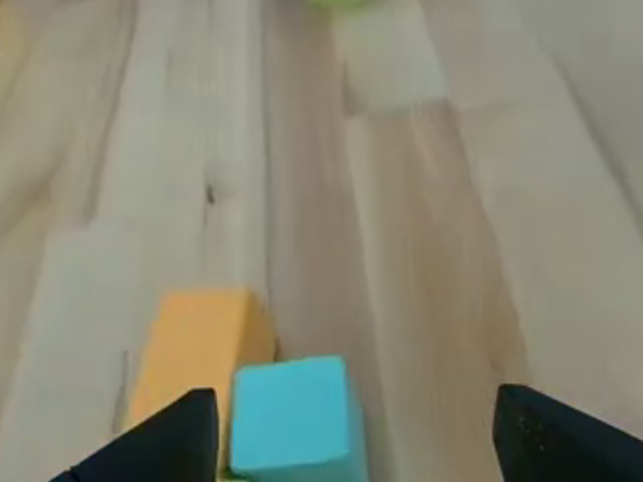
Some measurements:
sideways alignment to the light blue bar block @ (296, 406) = Left 1.0 centimeters
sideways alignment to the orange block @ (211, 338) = Left 3.4 centimeters
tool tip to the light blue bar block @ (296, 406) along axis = 4.8 centimeters
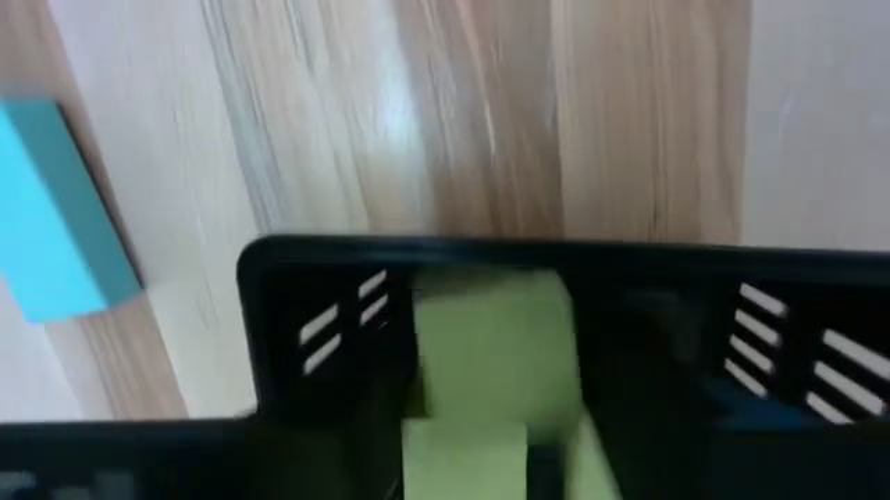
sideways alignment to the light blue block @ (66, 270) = Left 12.0 centimeters
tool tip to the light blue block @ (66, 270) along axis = 2.2 centimeters
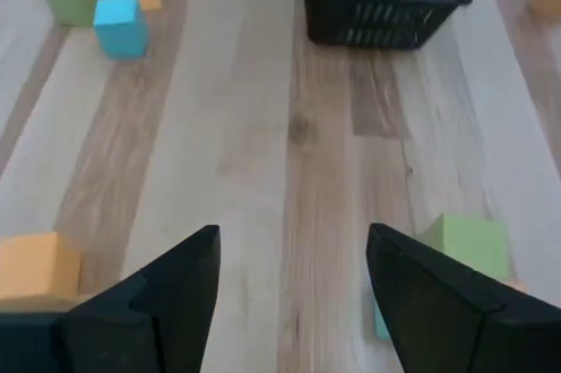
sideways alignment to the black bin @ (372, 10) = Right 6.6 centimeters
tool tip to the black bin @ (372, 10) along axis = 17.9 centimeters
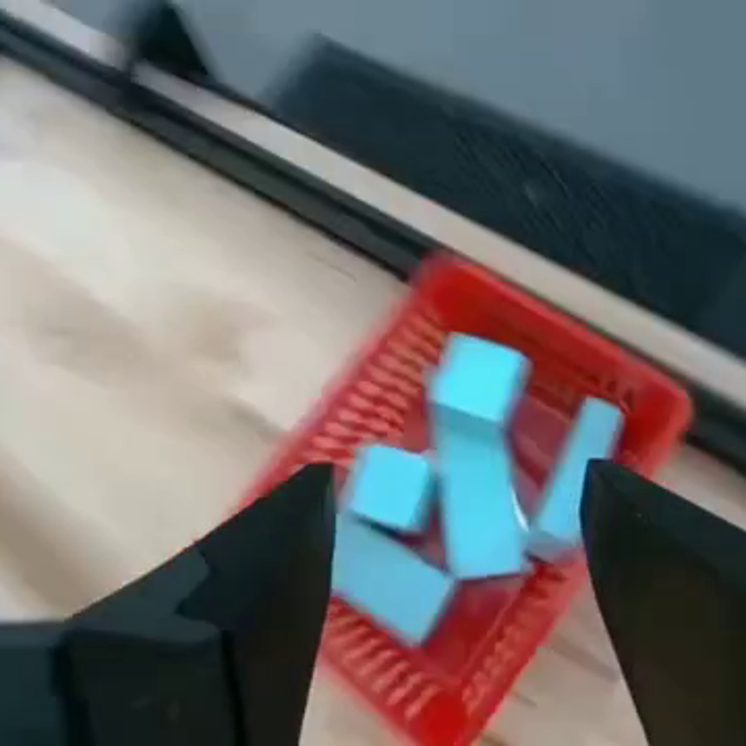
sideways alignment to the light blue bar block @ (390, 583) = Left 1.3 centimeters
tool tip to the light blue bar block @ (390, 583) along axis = 11.5 centimeters
